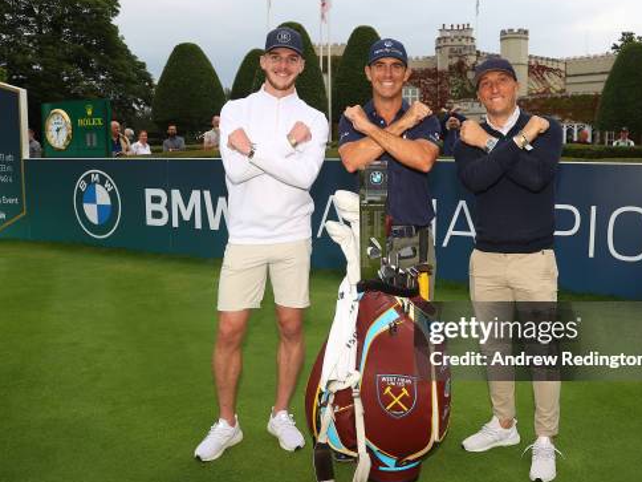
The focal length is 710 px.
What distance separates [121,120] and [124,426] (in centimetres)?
4237

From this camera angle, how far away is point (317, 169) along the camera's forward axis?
377cm

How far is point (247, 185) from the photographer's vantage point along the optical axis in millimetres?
3824

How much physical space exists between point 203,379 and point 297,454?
61.0 inches

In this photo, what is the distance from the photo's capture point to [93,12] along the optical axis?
43.0 metres

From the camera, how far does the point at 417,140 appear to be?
358cm

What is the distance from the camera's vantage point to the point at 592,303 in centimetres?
749

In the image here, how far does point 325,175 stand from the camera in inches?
364

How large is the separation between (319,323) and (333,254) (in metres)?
2.57

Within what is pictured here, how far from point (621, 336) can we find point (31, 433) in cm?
493

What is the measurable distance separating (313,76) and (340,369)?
1088 inches

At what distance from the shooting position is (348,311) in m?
3.36

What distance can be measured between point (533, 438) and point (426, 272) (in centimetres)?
140

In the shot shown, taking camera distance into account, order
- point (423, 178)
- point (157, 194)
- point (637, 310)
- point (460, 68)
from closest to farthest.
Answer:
1. point (423, 178)
2. point (637, 310)
3. point (157, 194)
4. point (460, 68)

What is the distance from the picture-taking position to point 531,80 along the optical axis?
193 ft

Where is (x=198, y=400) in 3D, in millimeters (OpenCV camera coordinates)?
(-843, 1094, 4890)

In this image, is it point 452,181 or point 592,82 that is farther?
point 592,82

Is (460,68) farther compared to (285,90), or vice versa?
(460,68)

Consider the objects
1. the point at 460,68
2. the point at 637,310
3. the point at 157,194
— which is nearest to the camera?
the point at 637,310

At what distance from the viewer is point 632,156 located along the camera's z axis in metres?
20.4

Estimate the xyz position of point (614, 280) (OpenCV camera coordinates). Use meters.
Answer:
(3.16, 0.43, 7.55)

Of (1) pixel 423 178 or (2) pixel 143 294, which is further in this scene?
(2) pixel 143 294

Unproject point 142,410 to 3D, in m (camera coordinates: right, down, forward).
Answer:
(-1.17, 1.12, 4.68)
